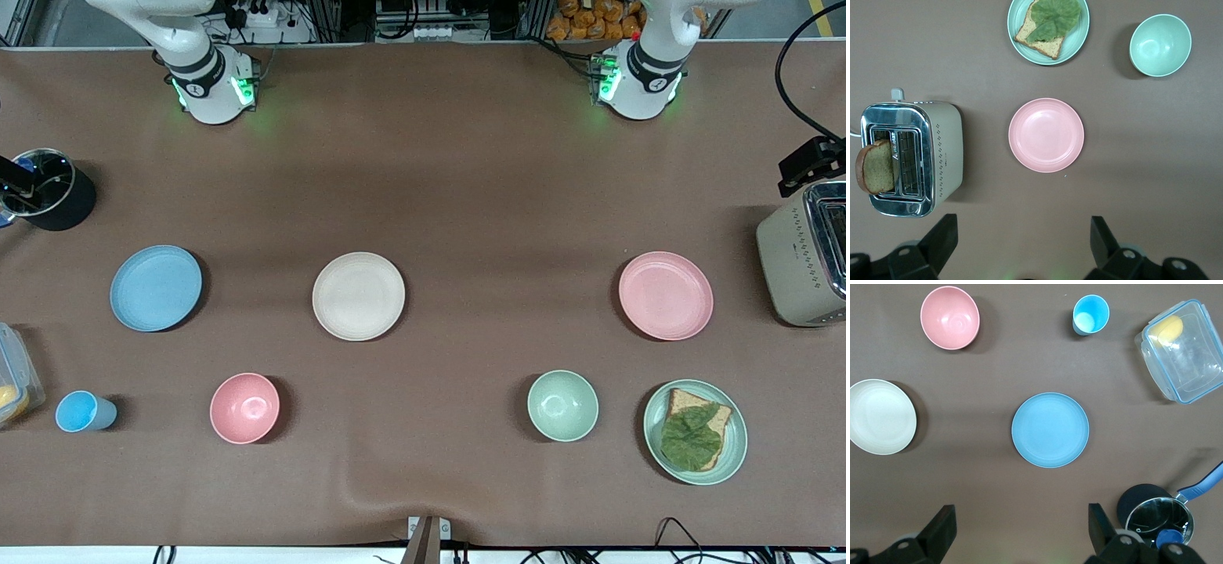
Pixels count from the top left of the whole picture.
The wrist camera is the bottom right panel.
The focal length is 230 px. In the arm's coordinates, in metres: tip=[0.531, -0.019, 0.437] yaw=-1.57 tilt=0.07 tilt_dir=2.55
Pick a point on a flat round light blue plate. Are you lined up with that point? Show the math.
Flat round light blue plate: at (1049, 430)
Going straight down, the gripper lands at: (1038, 418)
Error right in the picture: about 0.029 m
Error up in the picture: about -0.033 m
Picture right, in the arm's axes = (cos(yaw), sin(yaw)) = (cos(-1.57), sin(-1.57)) = (0.001, -1.000)
Picture up, in the arm's axes = (-sin(yaw), cos(yaw)) = (1.000, 0.001)
Move = error right * picture right + error up * picture up = 0.029 * (0.001, -1.000) + (-0.033) * (1.000, 0.001) = (-0.033, -0.029) m
Goal = tip + move = (0.531, -0.019) + (-0.033, -0.029) = (0.498, -0.048) m
Length of the move = sqrt((-0.033)^2 + (-0.029)^2) = 0.044 m
Lined up (within 0.02 m)? 0.044 >= 0.02, so no
